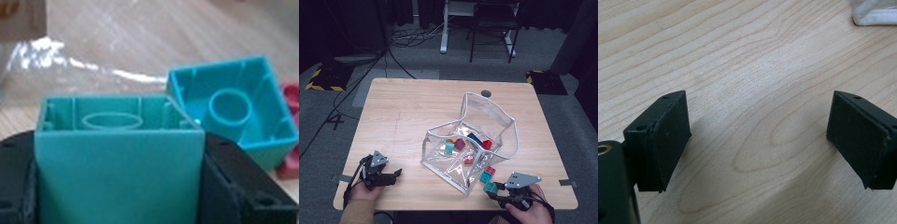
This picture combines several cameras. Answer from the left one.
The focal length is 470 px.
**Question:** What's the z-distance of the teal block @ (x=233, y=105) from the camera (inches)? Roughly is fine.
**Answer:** Approximately 6 in.

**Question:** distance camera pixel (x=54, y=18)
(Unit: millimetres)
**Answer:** Approximately 189 mm.

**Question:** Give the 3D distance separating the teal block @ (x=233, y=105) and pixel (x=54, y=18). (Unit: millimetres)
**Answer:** Approximately 85 mm.

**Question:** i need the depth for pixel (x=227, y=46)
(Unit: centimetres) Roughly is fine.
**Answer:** Approximately 19 cm.

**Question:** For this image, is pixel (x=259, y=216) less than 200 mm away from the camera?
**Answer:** Yes.

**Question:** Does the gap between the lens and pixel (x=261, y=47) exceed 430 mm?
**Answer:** No.

